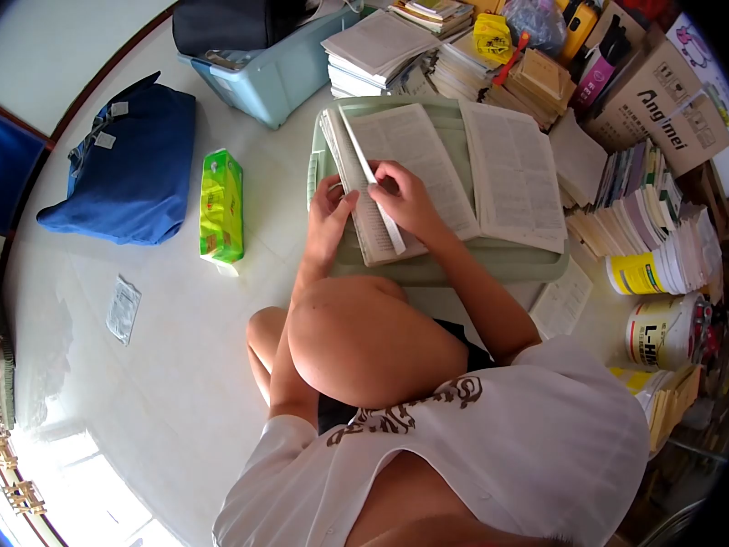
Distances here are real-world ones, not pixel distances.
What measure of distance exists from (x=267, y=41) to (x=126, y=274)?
99.6 cm

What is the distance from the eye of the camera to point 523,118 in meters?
0.517

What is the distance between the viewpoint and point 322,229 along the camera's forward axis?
412 millimetres

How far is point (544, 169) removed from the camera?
1.667 feet

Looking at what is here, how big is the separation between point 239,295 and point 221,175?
0.374 metres

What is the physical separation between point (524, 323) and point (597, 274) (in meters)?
0.834

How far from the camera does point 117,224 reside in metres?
0.590

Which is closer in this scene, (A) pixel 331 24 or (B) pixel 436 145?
(B) pixel 436 145

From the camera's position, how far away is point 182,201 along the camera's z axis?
0.772 meters

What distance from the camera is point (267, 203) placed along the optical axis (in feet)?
2.873

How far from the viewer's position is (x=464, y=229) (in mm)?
453

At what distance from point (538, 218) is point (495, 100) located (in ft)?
1.828

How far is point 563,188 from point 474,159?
1.700 feet

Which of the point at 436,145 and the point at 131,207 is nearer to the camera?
the point at 436,145

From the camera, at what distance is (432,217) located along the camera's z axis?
0.381 m

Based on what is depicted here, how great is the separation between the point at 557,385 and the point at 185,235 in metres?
1.060

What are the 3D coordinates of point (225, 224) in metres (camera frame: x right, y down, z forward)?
(-0.393, -0.140, 0.716)

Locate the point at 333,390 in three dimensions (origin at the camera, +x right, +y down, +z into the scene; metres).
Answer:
(-0.031, 0.122, 0.273)

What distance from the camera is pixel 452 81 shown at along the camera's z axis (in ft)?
2.758

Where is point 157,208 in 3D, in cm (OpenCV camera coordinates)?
(-66.3, -21.2, 70.3)
